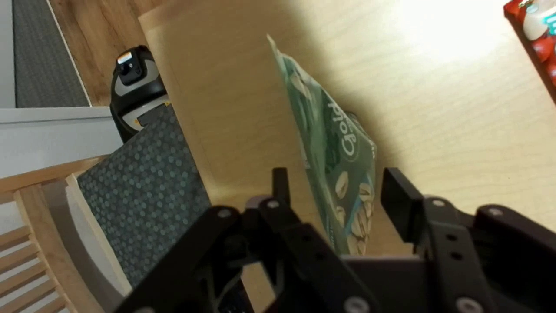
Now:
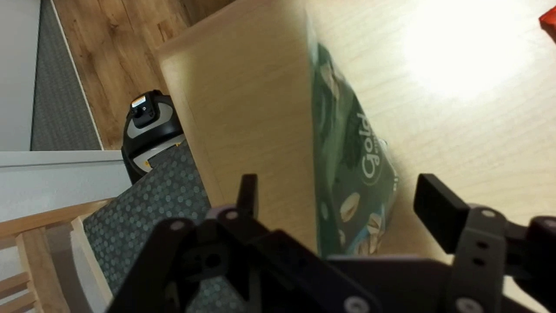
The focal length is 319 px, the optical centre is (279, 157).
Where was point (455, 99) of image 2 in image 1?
[422, 82]
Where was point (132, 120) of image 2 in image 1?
[119, 77]
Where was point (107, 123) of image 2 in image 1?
[92, 77]
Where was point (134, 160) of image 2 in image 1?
[124, 118]
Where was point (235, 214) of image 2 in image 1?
on the gripper
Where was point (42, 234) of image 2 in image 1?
[38, 191]
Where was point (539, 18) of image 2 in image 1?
[504, 6]
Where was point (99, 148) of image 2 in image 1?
[86, 103]
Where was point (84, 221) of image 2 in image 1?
[78, 177]
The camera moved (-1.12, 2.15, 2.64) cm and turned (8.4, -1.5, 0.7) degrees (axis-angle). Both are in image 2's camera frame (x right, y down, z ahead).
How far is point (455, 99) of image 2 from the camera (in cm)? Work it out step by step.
In image 1: (422, 82)
Lens distortion: small
Corrected for the turn = (422, 82) rotated by (-8.4, 1.5, -0.7) degrees = (428, 128)
Shift in y = 128 - 99 = 29 px
Pixels from centre = 128 - 157 = -29 px
Depth = (focal length · move down - pixels from centre · move ahead) / shift = (319 · 2.15 - (-29) · 2.64) / 29 = (685.85 - (-76.56)) / 29 = 762.41 / 29 = 26.3 cm
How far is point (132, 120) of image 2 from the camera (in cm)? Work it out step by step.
In image 1: (119, 77)
Lens distortion: small
Corrected for the turn = (119, 77) rotated by (-8.4, 1.5, -0.7) degrees = (132, 128)
Shift in y = 128 - 120 = 8 px, too small to triangulate
Depth ≈ 97.0 cm
